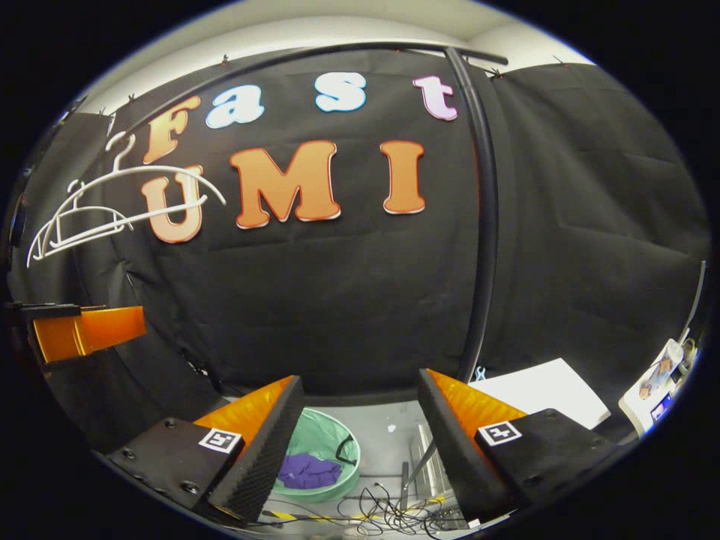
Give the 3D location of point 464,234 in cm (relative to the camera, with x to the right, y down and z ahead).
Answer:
(41.4, -16.1, 88.1)

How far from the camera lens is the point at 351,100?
2.243ft

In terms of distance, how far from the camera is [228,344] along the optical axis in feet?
3.118

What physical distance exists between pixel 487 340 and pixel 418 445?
0.661 meters

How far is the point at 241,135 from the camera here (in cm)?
67.3

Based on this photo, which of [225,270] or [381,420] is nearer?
[225,270]

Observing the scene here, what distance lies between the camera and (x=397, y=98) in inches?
26.89

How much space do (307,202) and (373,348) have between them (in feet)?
2.459

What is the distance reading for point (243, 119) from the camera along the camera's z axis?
655 mm

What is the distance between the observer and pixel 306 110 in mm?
682

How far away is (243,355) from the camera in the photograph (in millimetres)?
981

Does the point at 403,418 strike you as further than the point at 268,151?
Yes

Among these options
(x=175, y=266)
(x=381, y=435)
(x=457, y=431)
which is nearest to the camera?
(x=457, y=431)

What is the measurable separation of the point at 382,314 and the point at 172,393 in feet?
3.780

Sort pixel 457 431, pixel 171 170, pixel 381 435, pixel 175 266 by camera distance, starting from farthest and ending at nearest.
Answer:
pixel 381 435 → pixel 175 266 → pixel 171 170 → pixel 457 431

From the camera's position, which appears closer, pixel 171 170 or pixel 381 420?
pixel 171 170

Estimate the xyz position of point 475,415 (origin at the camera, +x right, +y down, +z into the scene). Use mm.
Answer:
(53, 74, 81)

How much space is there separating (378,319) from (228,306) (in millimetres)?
632

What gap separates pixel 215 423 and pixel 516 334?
49.90 inches

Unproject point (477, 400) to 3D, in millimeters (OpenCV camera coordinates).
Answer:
(60, 74, 94)

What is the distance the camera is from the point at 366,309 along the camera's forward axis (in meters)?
0.952

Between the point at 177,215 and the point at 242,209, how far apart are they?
30.3cm

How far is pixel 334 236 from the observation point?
838 mm
